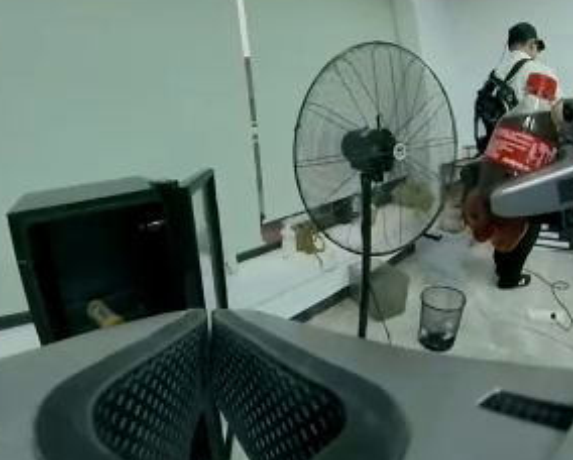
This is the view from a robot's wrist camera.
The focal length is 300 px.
Looking through the camera, the fridge located at (x=107, y=255) is about 2.8 feet away.
Between the point at (x=216, y=287) and the point at (x=398, y=166), the greater distance from the camera belongs to the point at (x=398, y=166).
The distance from the point at (x=475, y=69) to the fridge located at (x=107, y=255) is 12.6 feet.
The Euclidean distance from the point at (x=309, y=267) to the point at (x=398, y=166) measures 2.7 feet.
Seen from the camera, the point at (x=475, y=69) lies further off than the point at (x=83, y=164) by about 6.3 feet.
Of the point at (x=323, y=291) and the point at (x=257, y=303), the one in front from the camera's view is the point at (x=257, y=303).
